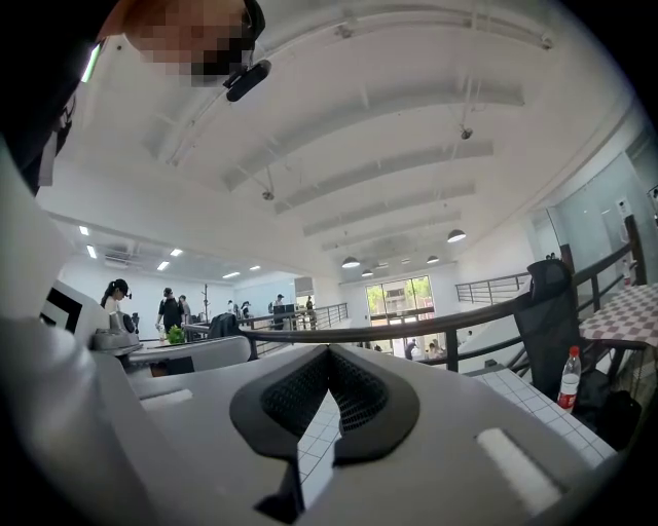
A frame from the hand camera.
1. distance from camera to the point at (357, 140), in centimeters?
around 225.3 centimeters
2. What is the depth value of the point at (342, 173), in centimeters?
around 303.8 centimeters
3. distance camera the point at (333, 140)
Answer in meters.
around 2.220 meters
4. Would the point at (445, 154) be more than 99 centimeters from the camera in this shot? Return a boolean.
true
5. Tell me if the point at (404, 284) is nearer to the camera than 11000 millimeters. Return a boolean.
true
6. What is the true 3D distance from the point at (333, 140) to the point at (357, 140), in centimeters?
around 42.0 centimeters
